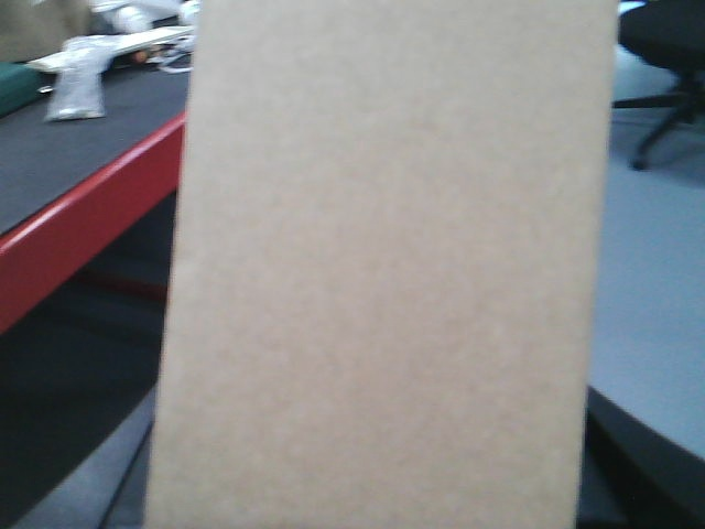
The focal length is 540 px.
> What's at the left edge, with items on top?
It's a workbench or table with a dark top and a red edge.
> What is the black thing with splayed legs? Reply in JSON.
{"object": "office chair"}
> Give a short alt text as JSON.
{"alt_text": "A plain brown cardboard surface fills the middle of the view, with a red-edged workbench on the left and a blue-grey floor on the right."}
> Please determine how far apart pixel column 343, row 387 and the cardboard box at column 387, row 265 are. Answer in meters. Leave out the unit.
0.017
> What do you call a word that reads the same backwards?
A palindrome
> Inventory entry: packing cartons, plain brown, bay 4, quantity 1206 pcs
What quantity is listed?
1206 pcs
